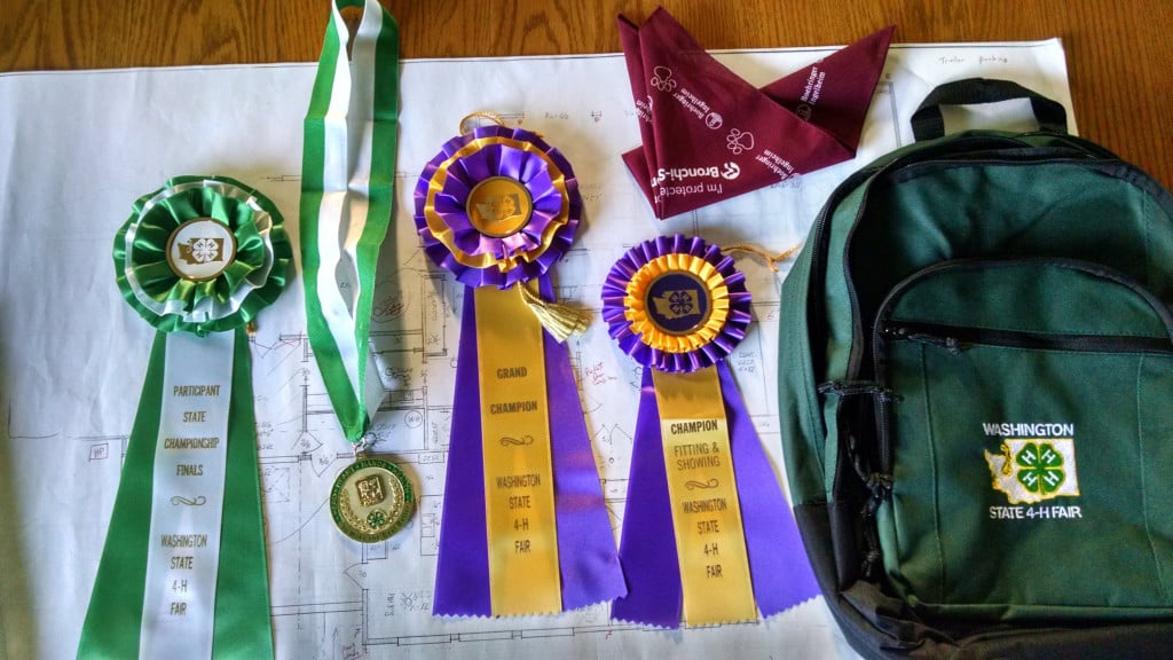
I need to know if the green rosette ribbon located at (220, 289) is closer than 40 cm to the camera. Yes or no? No
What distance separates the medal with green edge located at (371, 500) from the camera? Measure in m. 0.681 m
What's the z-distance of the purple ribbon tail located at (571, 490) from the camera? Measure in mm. 691 mm
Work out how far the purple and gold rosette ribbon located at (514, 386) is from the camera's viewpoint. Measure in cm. 70.0 cm
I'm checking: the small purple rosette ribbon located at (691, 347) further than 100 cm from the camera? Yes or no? No
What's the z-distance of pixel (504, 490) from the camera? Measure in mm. 684 mm
